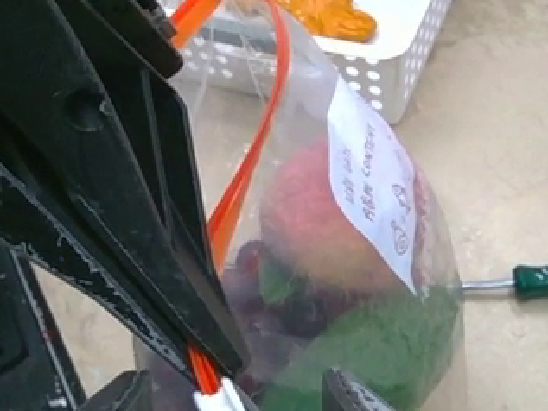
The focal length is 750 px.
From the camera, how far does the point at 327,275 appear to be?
0.234 metres

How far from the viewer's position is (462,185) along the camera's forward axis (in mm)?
504

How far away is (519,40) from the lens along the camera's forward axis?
0.568 meters

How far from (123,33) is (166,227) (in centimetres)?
4.8

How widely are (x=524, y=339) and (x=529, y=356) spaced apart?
1.1cm

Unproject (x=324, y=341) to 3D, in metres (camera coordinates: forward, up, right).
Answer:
(0.230, -0.041, 0.015)

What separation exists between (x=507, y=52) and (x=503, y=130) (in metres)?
0.074

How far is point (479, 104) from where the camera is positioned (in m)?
0.540

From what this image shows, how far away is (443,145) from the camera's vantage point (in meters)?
0.525

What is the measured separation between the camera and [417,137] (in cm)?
53.3

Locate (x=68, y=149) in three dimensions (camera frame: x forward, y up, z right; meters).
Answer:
(0.149, 0.011, -0.041)

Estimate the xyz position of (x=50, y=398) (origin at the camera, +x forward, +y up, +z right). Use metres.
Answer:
(0.462, -0.120, -0.139)

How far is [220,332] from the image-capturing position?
17.8cm

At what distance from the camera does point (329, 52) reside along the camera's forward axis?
0.480m

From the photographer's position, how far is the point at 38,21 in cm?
13.0
